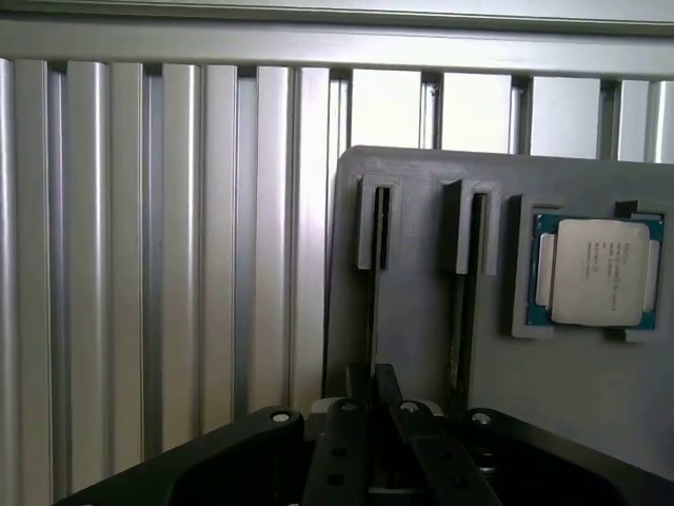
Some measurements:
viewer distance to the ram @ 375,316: 16 centimetres
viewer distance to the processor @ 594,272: 16 centimetres
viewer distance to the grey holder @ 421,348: 18 centimetres
